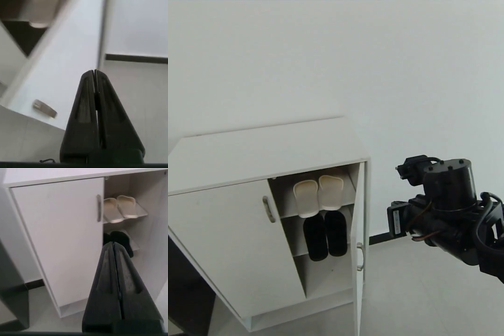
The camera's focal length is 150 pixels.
Looking at the black slippers at x=128, y=240 and pixel x=66, y=317, the camera sits closer to the black slippers at x=128, y=240.
Given pixel x=20, y=240 and pixel x=154, y=194, the farther one from the lens is pixel x=20, y=240.
Along the camera's viewing axis, pixel x=154, y=185 is 508 mm out.
Seen from the camera, pixel x=95, y=235 lies at a depth of 498 mm.
The depth of pixel x=120, y=237 is 703 mm.
From the lens, pixel x=97, y=257 is about 563 mm away.
